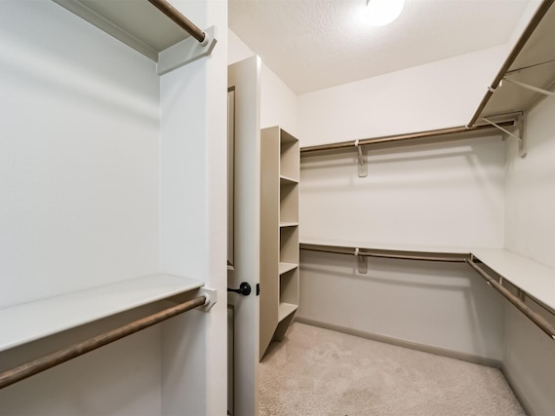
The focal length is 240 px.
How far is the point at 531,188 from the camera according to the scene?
4.49 ft

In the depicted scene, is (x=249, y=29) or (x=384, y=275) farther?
(x=384, y=275)

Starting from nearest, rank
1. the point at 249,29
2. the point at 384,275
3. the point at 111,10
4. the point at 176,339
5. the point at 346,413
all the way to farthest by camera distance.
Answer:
the point at 111,10 → the point at 176,339 → the point at 346,413 → the point at 249,29 → the point at 384,275

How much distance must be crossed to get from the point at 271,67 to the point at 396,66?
1151 mm

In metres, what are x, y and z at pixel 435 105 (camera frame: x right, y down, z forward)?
(1.41, -0.91, 2.03)

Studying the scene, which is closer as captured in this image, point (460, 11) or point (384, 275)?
point (460, 11)

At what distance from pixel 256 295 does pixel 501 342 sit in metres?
2.05

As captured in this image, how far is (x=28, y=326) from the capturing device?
0.58 m

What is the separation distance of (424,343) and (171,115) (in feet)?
8.42

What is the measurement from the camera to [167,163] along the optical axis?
3.45 ft

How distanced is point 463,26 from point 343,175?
1.41 meters

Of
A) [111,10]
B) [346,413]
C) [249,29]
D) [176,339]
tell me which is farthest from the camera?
[249,29]

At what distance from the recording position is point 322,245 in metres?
2.30

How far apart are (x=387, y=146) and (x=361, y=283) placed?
136cm

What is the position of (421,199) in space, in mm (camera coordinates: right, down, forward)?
(1307, -79, 2075)

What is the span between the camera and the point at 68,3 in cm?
82

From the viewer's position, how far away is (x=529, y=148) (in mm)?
1401

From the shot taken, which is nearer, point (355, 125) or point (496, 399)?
point (496, 399)

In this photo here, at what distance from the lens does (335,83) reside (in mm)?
2437

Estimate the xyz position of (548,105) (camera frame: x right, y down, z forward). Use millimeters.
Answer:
(1468, -553, 1206)

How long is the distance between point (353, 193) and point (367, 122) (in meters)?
0.72

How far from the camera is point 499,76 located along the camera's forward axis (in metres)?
1.03

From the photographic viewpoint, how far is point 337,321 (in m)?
2.40
